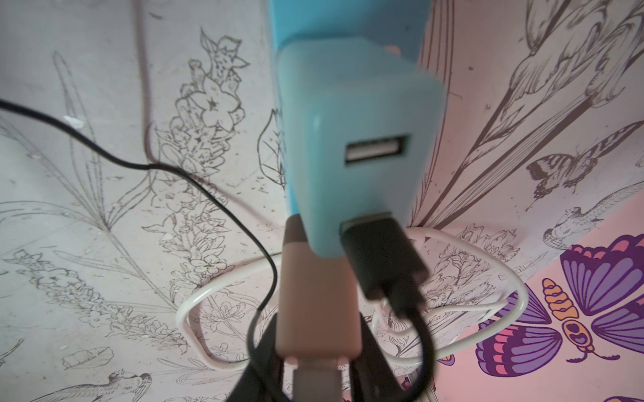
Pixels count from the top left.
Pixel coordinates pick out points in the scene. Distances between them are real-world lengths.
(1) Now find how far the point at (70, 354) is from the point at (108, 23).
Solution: 9.8 in.
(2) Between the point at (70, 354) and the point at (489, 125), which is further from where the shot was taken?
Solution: The point at (70, 354).
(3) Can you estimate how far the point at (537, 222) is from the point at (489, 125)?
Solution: 6.8 in.
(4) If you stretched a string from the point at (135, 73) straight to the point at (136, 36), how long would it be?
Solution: 0.5 in.
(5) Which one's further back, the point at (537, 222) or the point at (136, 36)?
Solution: The point at (537, 222).
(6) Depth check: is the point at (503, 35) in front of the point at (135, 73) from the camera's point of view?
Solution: No.
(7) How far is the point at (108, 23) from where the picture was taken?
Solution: 3.0 in.
